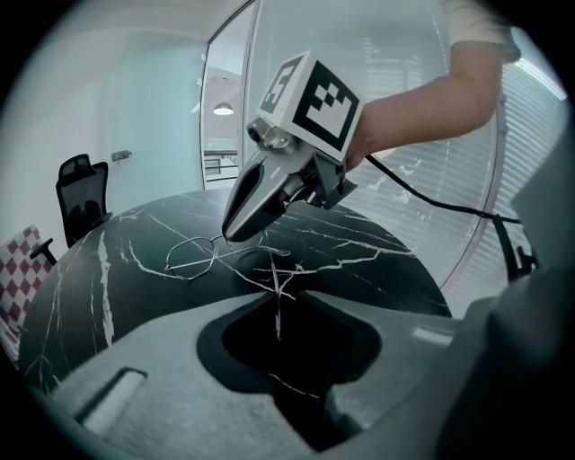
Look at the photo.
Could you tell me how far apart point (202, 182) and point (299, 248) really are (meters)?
around 1.691 metres
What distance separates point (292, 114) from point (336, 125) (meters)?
around 0.038 metres
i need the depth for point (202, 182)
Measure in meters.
around 1.432 metres
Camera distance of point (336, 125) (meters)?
around 0.086 metres
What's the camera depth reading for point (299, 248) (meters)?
around 0.208 metres
